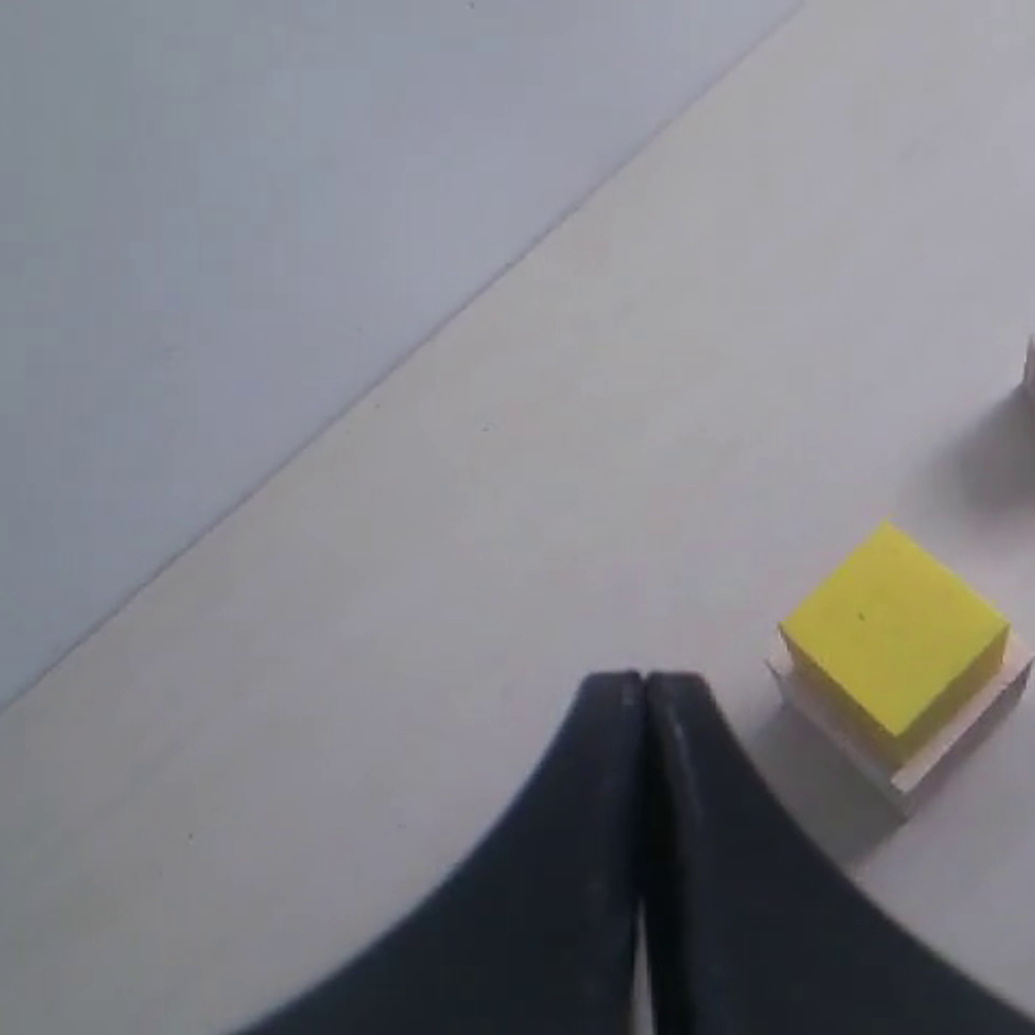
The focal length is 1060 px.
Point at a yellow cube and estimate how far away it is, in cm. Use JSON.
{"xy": [898, 637], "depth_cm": 39.1}
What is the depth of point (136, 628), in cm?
63.6
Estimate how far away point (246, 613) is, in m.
0.622
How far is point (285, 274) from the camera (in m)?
0.575
